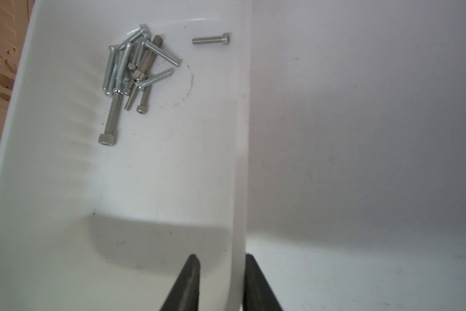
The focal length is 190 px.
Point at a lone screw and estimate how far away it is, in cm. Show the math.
Pixel: (211, 40)
Opposite edges: (192, 38), (229, 38)
Size in pixels = 229 - 192 = 37 px
Actual size ≈ 3.4 cm
Depth = focal length * actual size / size in pixels = 190 * 3.4 / 37 = 17.5 cm
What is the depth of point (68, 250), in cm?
14.6
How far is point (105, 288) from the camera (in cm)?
14.1
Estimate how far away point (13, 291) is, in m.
0.114
